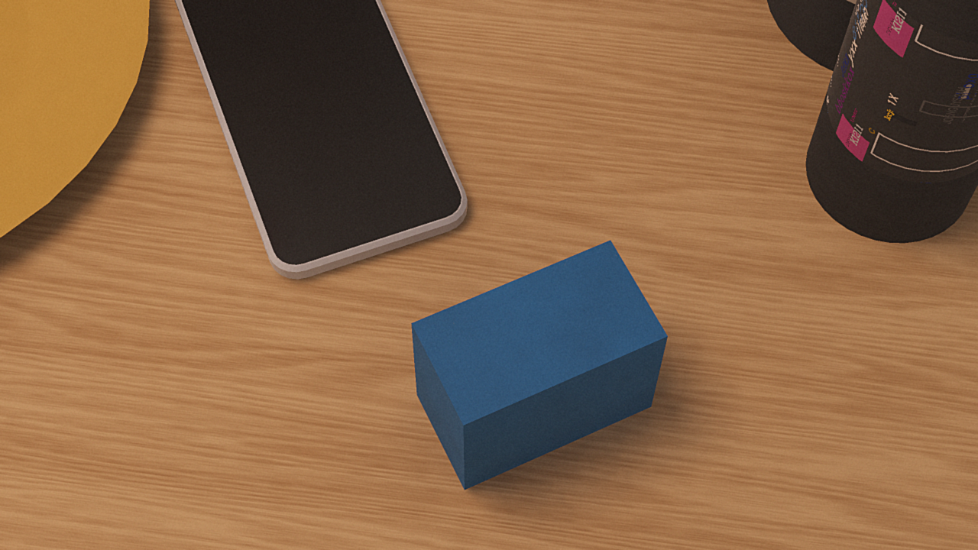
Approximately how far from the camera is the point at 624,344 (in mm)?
484

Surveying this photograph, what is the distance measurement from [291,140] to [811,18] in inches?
7.67

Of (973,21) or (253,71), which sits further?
(253,71)

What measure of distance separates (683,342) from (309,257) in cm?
13.1

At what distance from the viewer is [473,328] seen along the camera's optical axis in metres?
0.49

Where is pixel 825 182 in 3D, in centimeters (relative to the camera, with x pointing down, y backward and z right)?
(-3.2, -55.8, 11.8)

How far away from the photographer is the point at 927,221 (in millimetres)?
551

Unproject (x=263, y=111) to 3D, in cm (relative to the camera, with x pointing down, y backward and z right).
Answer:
(-5.9, -57.7, -8.1)

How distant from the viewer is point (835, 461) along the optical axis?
522mm

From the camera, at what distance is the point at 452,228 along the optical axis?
56.1cm

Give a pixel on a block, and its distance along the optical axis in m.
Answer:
[537,363], 0.480 m

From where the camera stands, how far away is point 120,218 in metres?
0.56

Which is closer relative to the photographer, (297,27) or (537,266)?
(537,266)

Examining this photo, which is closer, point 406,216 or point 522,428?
point 522,428

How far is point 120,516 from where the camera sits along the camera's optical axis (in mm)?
511

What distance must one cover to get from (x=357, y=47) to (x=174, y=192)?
0.09 m

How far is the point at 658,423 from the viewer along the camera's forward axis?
20.79 inches

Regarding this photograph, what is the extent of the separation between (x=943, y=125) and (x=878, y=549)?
0.14m
